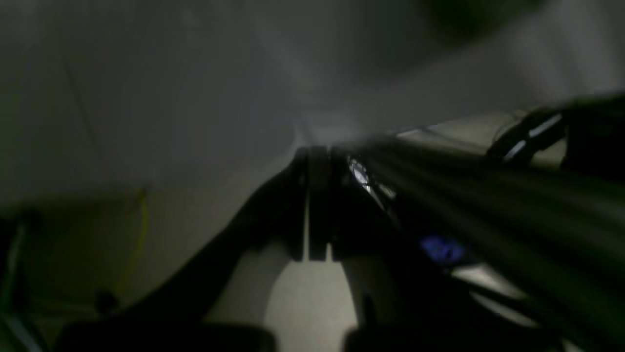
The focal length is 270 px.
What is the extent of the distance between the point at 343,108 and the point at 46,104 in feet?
0.531

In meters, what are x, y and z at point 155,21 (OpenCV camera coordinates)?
(-0.085, -0.082, 0.137)

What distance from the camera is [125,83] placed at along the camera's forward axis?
14.1 centimetres

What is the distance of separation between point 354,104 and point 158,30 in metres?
0.112

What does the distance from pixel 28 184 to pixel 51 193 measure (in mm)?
13

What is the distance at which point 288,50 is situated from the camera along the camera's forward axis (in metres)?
0.143

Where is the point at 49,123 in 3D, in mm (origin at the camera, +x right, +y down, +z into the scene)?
(-150, -31, 145)

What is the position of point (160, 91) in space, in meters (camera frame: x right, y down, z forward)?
(-0.085, -0.047, 0.143)

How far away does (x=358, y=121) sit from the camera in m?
0.156

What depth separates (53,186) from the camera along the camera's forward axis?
0.510ft

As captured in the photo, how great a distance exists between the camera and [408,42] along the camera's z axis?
0.144 m

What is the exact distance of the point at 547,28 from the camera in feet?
0.501

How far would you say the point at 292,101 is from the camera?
0.150 m

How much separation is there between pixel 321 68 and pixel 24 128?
0.546 feet

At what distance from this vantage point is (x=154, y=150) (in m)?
0.152

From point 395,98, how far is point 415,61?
0.071 feet

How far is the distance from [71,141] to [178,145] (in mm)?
56

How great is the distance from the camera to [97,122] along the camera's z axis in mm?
143
